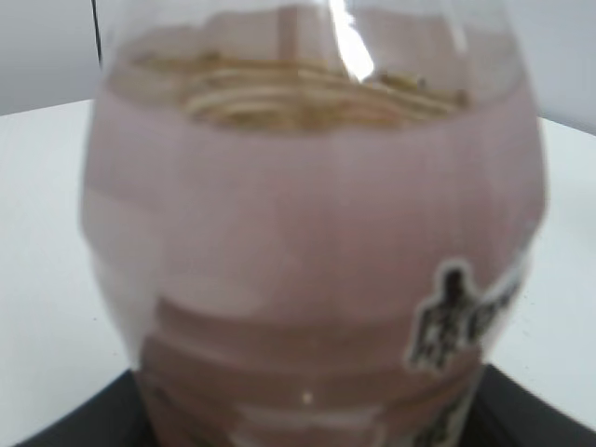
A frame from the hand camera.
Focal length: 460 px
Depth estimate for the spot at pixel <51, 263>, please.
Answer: About 23.3 cm
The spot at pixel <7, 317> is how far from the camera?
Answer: About 20.5 cm
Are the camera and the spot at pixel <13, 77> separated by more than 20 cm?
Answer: Yes
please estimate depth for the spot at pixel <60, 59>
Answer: About 44.0 cm
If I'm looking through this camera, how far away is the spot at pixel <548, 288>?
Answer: About 29.2 cm
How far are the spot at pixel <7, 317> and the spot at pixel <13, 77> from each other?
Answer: About 29.8 cm
